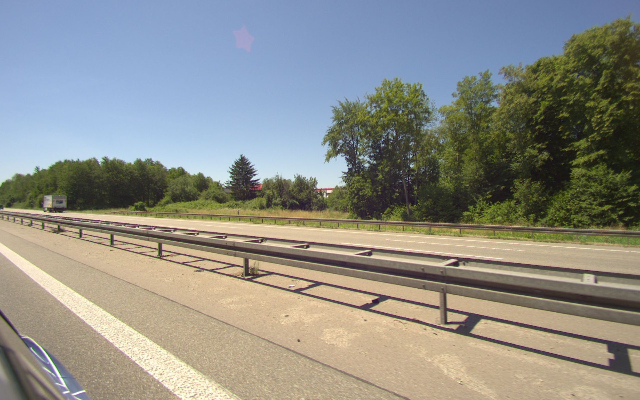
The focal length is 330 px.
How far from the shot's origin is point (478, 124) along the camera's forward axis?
130 feet

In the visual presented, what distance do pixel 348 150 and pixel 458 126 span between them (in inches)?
587

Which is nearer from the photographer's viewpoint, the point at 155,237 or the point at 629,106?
the point at 155,237

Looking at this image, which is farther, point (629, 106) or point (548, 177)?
point (548, 177)

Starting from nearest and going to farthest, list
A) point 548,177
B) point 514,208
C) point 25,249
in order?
point 25,249, point 514,208, point 548,177

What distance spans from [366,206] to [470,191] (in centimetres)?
1374

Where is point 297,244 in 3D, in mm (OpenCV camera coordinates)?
(-705, 1753, 13181)

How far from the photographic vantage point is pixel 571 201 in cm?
3182

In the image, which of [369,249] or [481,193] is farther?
[481,193]

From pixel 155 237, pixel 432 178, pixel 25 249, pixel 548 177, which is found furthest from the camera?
pixel 432 178

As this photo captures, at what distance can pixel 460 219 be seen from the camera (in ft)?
125

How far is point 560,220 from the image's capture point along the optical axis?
103ft

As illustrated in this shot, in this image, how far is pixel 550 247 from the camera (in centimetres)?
1506

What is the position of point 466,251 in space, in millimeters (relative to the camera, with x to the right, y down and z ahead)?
(5566, 1869, 12259)

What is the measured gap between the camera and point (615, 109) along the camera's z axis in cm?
2952

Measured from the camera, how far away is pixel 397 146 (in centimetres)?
4191

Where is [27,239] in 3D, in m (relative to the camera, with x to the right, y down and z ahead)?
(-12.47, 1.71, 14.40)

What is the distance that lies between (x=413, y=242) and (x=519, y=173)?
3319 cm

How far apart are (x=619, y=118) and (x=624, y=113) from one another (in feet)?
1.82

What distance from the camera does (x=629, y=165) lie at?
1173 inches

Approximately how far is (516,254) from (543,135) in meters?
36.9

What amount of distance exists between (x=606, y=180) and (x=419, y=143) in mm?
18414

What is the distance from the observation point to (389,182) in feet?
152
